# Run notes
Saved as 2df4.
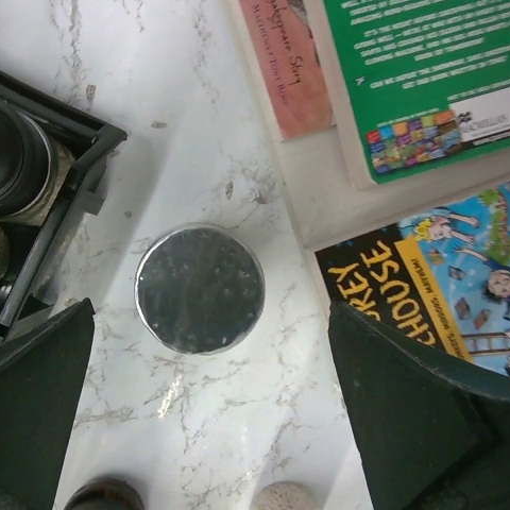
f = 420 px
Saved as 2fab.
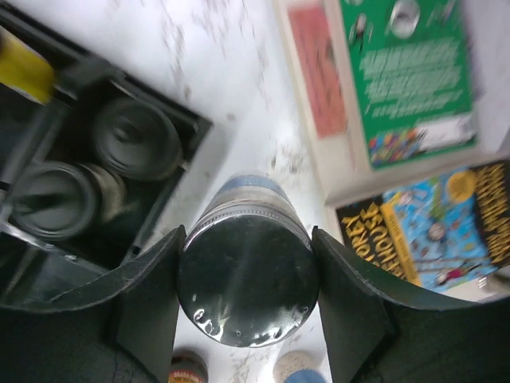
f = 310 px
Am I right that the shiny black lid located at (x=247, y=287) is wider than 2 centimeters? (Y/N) Y
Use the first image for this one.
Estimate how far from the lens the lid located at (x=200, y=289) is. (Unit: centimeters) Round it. Judging by eye, the lid located at (x=200, y=289) is 18 centimeters from the camera.
